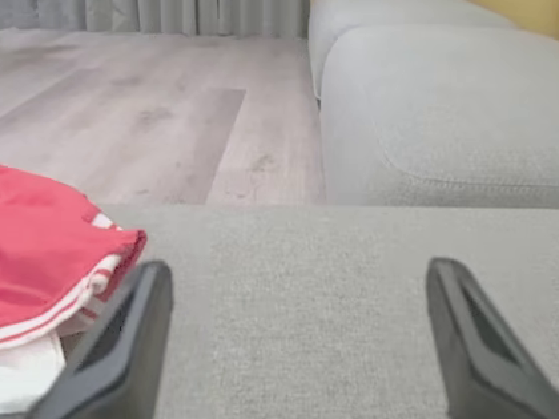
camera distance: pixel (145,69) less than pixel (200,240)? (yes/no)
no

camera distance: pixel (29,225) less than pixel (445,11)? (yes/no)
yes

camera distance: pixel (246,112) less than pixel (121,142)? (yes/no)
no

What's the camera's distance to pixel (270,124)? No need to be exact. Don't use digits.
two hundred three centimetres

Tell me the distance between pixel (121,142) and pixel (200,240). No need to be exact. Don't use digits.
one hundred forty-nine centimetres

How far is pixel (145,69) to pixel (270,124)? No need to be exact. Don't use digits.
ninety-four centimetres

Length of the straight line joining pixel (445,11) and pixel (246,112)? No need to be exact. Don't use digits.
seventy centimetres

